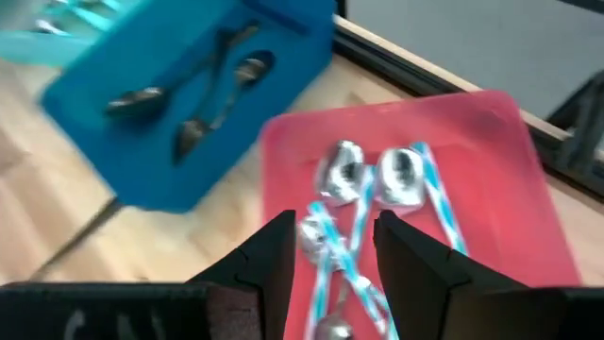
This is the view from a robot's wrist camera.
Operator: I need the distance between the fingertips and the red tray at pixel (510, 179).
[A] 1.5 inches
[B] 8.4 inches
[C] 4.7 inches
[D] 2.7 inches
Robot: B
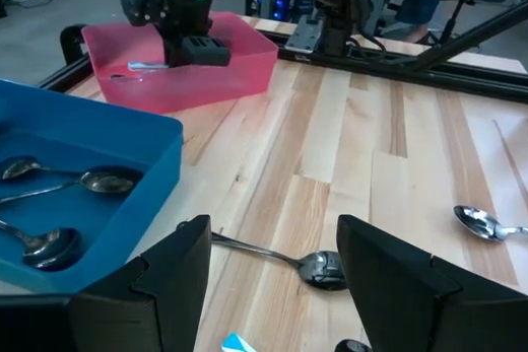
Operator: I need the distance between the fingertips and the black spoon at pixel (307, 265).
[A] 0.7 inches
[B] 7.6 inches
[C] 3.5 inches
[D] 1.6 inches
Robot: B
